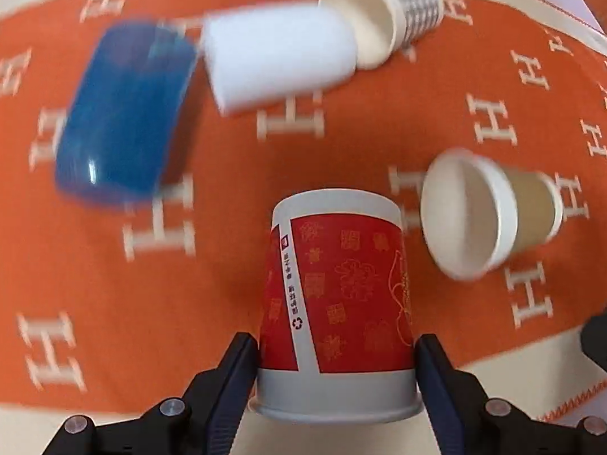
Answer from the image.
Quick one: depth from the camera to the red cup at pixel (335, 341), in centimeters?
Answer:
10.3cm
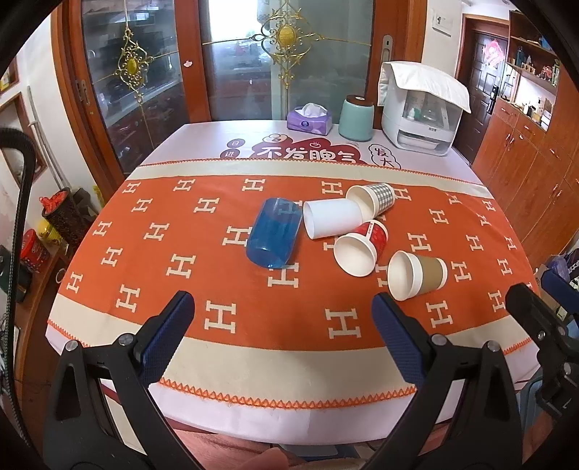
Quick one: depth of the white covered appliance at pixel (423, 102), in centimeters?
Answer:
53.2cm
